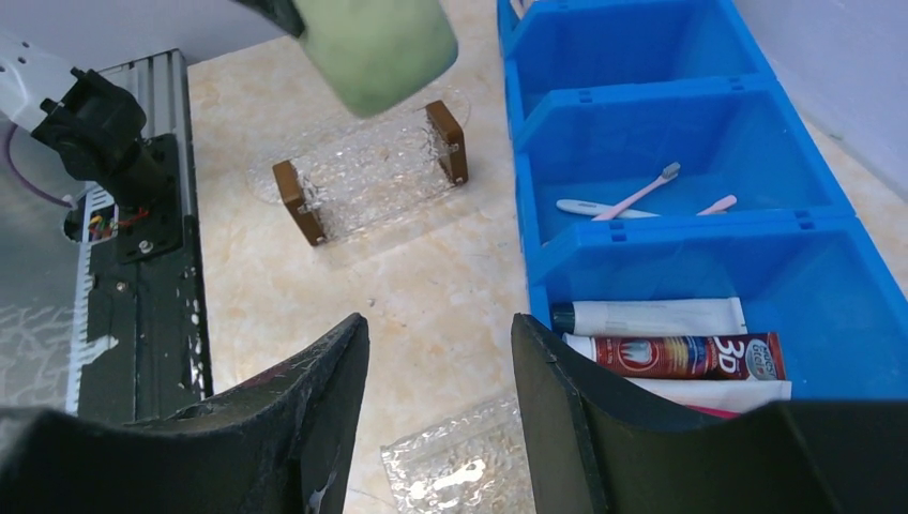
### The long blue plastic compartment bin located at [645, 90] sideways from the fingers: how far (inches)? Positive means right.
+7.0

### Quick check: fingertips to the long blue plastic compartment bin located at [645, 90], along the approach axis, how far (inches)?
12.1

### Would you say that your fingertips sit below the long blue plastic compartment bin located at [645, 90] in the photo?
yes

